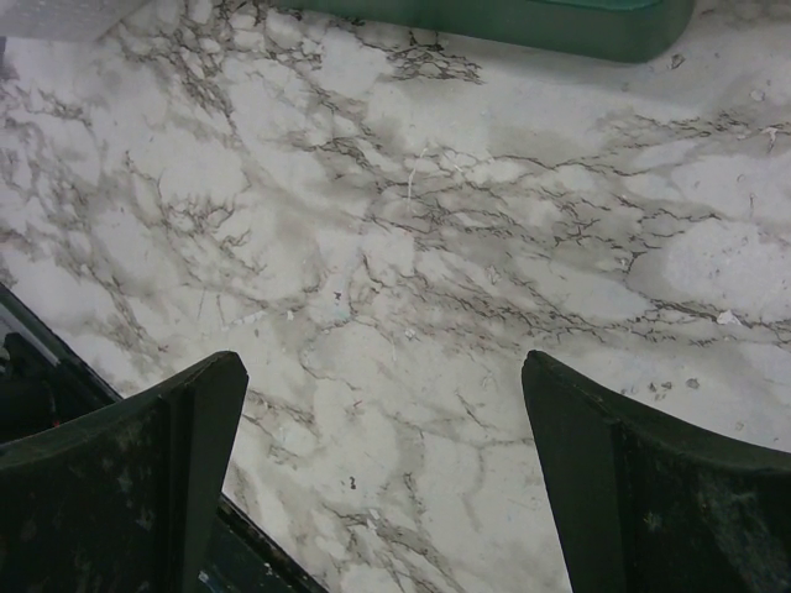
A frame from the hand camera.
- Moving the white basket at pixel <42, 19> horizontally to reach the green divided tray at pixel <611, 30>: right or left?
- Right
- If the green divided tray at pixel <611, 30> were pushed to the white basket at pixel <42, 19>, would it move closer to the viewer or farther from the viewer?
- Farther
